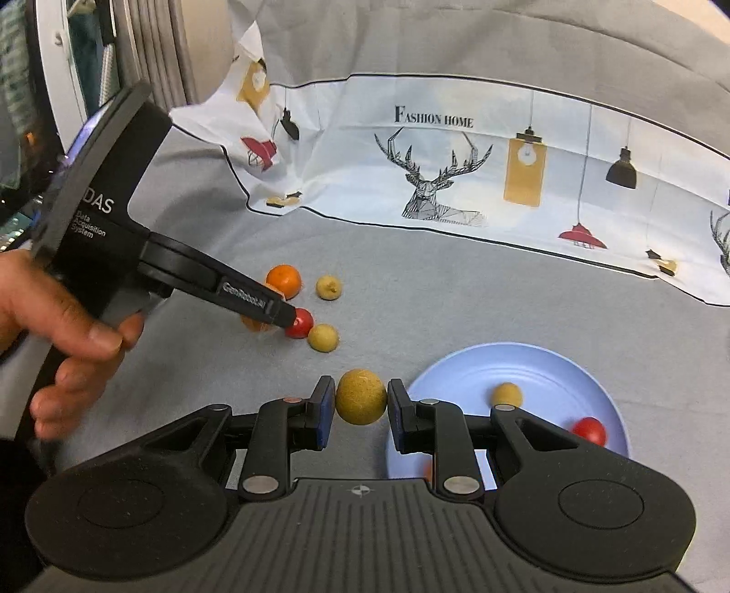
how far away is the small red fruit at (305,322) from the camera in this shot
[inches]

~12.8 inches

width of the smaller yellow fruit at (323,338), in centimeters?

~2.9 centimeters

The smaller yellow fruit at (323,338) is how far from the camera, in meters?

~0.313 meters

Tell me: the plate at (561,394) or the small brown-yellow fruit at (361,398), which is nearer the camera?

the small brown-yellow fruit

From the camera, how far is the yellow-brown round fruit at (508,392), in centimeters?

~25.2 centimeters

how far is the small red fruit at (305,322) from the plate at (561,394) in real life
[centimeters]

~24.8 centimeters

